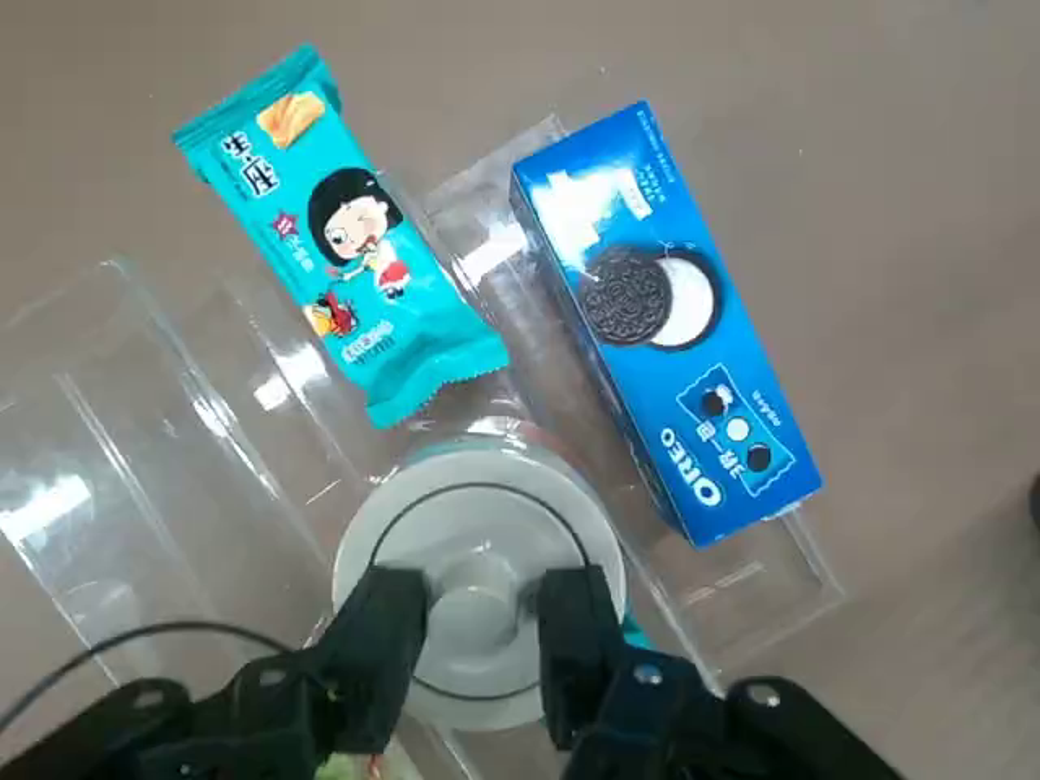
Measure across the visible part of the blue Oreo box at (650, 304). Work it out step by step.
Physical size ≈ 17.3 cm
Endpoints: (570, 136), (754, 520)
Apparent size = √((754 - 570)² + (520 - 136)²) = 426 px
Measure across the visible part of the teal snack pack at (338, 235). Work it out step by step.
Physical size ≈ 11.8 cm
Endpoints: (241, 90), (439, 387)
Apparent size = √((439 - 241)² + (387 - 90)²) = 357 px
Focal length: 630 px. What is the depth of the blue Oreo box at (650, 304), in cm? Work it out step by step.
Distance = focal length × physical size / apparent size = 630 × 17.3 / 426 = 25.6 cm
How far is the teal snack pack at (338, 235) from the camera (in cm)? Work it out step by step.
Distance = focal length × physical size / apparent size = 630 × 11.8 / 357 = 20.8 cm
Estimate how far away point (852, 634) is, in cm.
35.5
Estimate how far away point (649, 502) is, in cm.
34.3
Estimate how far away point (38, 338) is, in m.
0.32
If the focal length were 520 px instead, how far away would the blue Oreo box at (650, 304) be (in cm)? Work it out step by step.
Distance = focal length × physical size / apparent size = 520 × 17.3 / 426 = 21.1 cm
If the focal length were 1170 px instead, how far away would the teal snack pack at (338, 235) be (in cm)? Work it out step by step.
Distance = focal length × physical size / apparent size = 1170 × 11.8 / 357 = 38.7 cm
